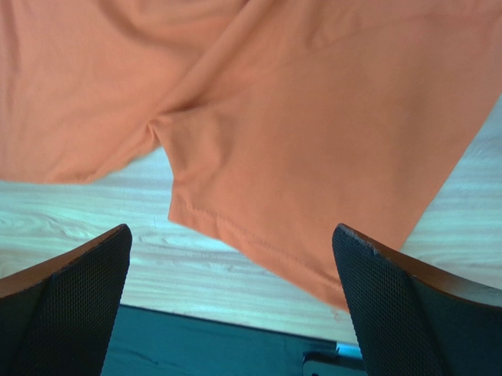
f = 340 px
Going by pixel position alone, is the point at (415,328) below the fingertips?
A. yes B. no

A

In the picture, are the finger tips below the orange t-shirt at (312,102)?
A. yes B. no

A

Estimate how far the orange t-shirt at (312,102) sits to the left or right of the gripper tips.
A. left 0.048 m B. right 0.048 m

B

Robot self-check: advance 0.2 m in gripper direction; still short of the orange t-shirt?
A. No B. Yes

A

